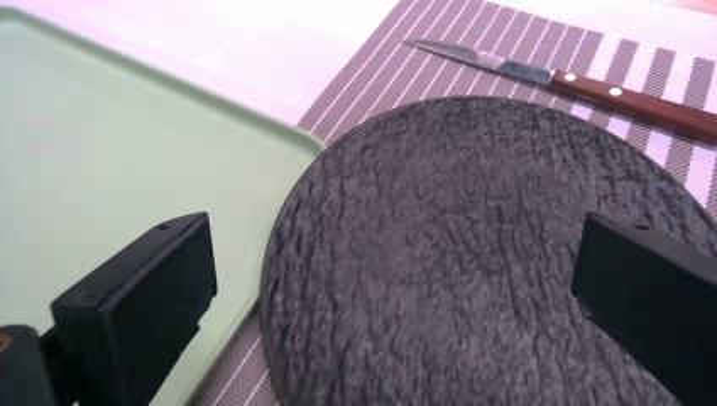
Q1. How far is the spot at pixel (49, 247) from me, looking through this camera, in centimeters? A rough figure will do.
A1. Around 21 cm.

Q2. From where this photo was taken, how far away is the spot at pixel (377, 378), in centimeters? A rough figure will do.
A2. Around 15 cm.

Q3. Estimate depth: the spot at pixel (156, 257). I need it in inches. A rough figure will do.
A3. Around 3 in.

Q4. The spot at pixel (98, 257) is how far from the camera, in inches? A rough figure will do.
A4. Around 8 in.

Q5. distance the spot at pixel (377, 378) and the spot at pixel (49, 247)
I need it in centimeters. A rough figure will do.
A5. Around 20 cm.

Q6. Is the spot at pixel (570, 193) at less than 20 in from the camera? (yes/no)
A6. Yes.

